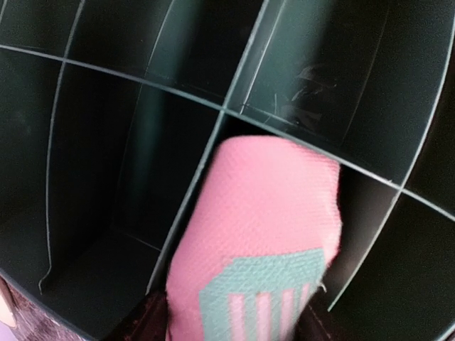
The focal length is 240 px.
the bundled pink sock at column 264, row 212 target offset from the jaw tips: 0 inches right, 2 inches up, 0 inches back
